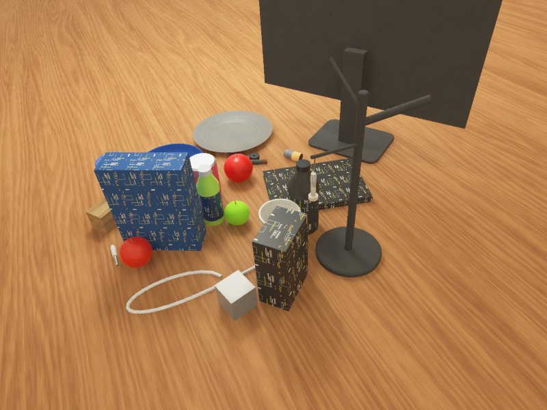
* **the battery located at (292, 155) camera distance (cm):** 116.1
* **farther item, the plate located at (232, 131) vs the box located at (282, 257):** plate
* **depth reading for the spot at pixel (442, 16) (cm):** 90.3
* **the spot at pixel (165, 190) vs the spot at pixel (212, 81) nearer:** spot at pixel (165, 190)
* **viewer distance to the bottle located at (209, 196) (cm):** 93.1
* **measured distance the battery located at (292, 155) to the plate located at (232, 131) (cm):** 25.5
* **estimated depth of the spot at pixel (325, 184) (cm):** 106.2
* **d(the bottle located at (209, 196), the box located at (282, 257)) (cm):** 30.2
